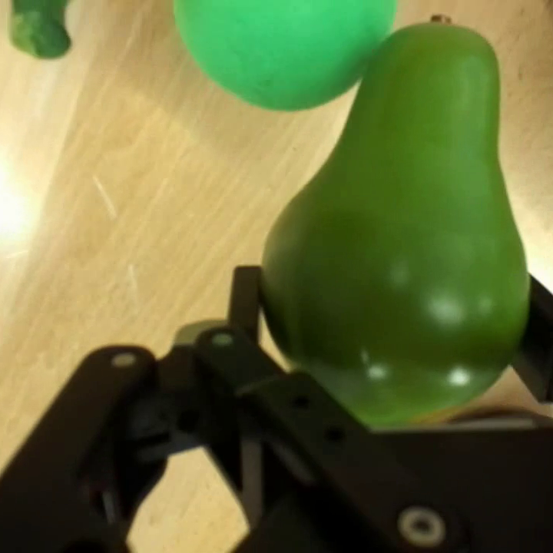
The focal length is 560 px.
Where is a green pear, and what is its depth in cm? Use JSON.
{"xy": [417, 223], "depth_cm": 12.4}
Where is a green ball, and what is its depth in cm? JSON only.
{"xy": [284, 49], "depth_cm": 13.6}
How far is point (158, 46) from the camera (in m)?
0.183
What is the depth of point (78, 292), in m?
0.234
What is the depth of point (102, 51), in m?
0.180
